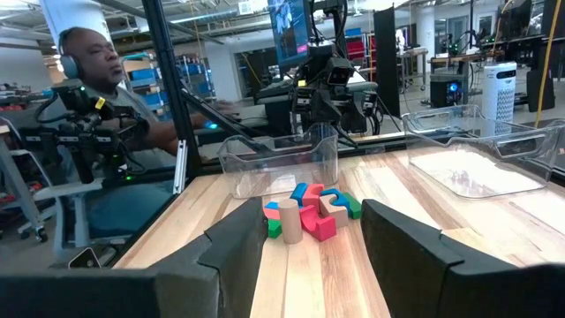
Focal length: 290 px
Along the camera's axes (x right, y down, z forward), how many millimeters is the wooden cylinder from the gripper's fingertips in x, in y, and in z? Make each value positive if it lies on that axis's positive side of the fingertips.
(-8, 54, 300)

